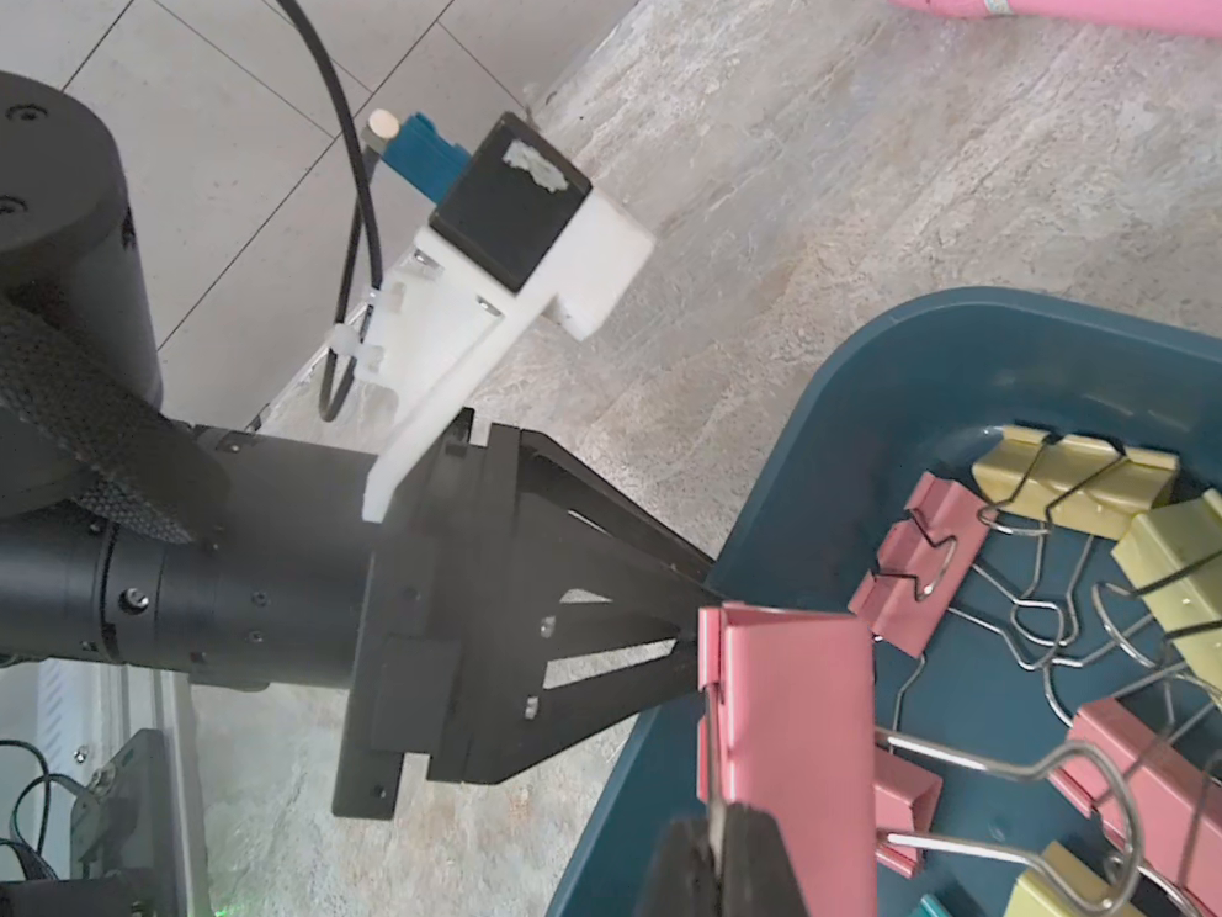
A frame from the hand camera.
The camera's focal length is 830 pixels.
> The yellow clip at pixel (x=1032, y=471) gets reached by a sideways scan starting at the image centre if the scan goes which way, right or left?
Right.
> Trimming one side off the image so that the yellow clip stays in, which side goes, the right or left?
Left.
